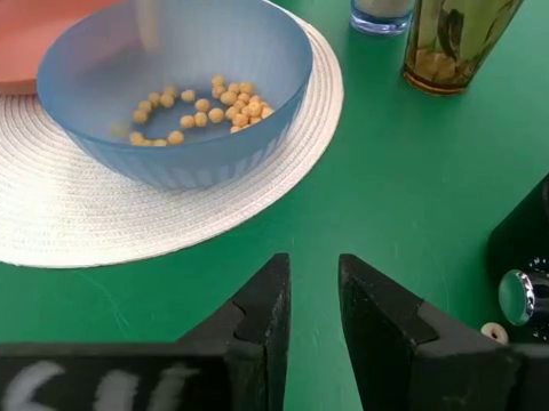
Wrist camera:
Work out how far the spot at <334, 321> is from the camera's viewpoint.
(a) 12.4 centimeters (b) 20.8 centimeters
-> b
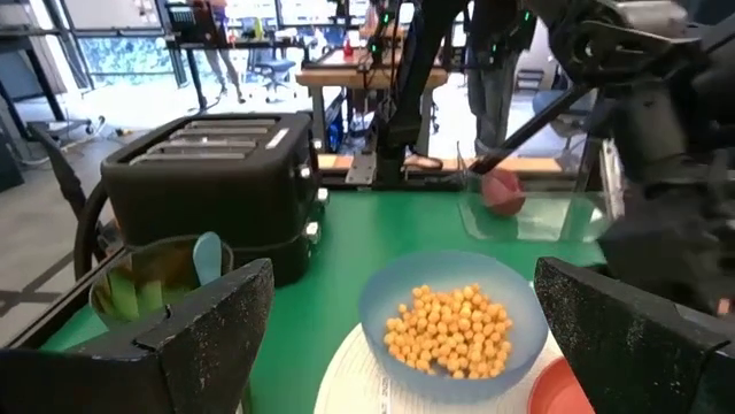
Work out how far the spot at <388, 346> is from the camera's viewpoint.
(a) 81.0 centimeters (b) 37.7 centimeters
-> b
